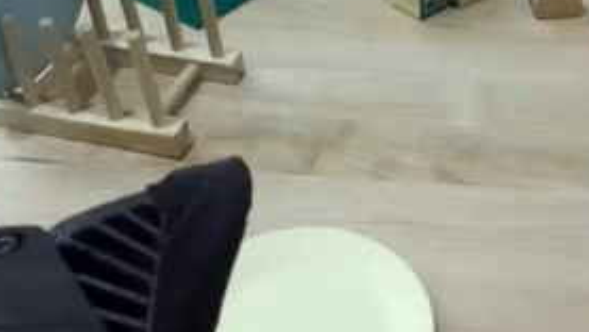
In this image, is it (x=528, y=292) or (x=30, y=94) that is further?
(x=30, y=94)

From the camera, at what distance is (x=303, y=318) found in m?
0.341

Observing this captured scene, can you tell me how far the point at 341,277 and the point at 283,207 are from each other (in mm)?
60

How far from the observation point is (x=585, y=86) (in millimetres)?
441

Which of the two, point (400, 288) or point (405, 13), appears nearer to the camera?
point (400, 288)

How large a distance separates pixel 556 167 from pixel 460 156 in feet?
0.167

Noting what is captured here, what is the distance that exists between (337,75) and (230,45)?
0.077 m

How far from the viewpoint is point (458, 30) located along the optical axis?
19.43 inches

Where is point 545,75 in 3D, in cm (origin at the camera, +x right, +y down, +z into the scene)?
(15.1, -5.4, 45.2)

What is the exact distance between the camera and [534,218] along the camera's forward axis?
37.2 centimetres

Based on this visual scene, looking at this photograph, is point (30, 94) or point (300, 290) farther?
point (30, 94)

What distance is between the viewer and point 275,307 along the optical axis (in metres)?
0.347

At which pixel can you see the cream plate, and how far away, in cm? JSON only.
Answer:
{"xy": [317, 318], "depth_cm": 34.0}

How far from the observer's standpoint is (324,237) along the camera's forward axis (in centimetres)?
36.9

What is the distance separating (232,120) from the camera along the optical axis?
1.479ft

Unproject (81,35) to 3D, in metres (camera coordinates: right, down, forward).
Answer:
(-0.102, -0.064, 0.398)

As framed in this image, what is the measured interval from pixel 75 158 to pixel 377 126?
0.532ft

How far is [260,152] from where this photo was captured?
429mm
